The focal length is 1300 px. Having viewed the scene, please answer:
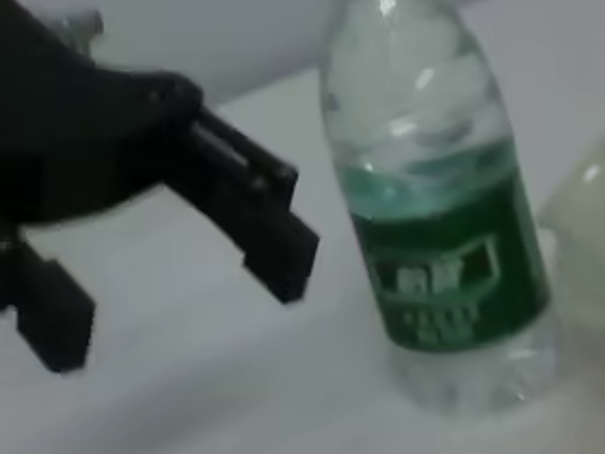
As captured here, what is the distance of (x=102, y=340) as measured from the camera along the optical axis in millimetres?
586

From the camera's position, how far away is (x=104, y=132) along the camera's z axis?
350mm

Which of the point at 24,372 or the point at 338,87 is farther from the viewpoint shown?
the point at 24,372

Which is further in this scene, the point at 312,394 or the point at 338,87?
the point at 312,394

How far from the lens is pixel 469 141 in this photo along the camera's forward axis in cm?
41.1

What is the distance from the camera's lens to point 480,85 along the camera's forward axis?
41.4 cm

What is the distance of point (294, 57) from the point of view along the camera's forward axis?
869mm

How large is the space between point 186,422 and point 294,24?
0.416 metres

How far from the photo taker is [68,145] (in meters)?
0.345

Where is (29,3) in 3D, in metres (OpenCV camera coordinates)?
(-0.170, -0.139, 0.805)

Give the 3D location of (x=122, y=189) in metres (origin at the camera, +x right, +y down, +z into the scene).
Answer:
(-0.050, -0.011, 0.363)

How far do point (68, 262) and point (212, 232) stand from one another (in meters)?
0.081

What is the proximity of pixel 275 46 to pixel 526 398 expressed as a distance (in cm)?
45.8

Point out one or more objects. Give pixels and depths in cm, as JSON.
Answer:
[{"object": "bottle", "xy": [439, 225], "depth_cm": 41.5}]

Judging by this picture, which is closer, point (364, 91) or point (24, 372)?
point (364, 91)

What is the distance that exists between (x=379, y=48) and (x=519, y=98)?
1.019 ft

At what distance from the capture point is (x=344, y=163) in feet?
1.389

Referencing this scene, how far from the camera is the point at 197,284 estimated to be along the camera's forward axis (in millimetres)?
609
